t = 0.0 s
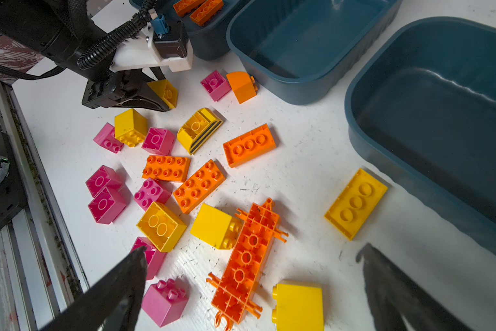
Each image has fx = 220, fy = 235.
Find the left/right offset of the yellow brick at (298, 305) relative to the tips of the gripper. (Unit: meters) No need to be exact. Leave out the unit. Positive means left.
-0.04
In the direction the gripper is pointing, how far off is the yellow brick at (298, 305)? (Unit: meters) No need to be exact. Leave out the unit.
0.04
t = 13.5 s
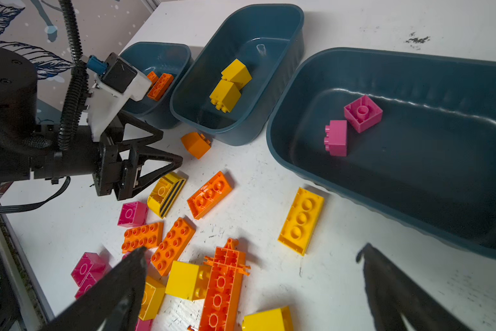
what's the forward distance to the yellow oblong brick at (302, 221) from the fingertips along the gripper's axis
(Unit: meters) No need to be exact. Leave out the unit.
0.12
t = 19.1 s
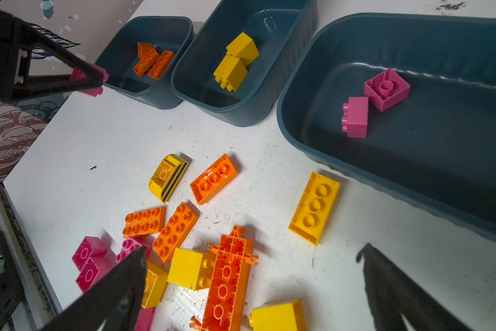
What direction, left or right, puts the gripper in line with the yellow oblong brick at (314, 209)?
right
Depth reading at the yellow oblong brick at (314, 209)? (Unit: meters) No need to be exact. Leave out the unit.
0.23
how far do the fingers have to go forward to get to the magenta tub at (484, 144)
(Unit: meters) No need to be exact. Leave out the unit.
0.11
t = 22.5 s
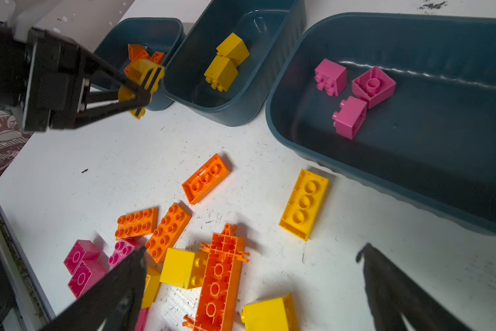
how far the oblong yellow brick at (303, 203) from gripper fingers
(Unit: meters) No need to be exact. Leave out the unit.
0.15
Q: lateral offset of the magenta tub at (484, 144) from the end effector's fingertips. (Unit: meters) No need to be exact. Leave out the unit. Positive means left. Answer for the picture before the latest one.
-0.21
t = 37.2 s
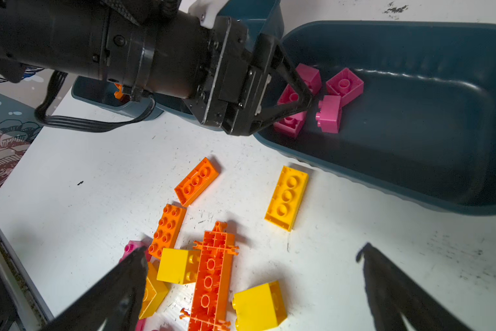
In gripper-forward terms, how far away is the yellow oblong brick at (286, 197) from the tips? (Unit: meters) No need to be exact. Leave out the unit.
0.13
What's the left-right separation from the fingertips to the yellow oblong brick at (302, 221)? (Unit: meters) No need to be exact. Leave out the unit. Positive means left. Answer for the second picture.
-0.06
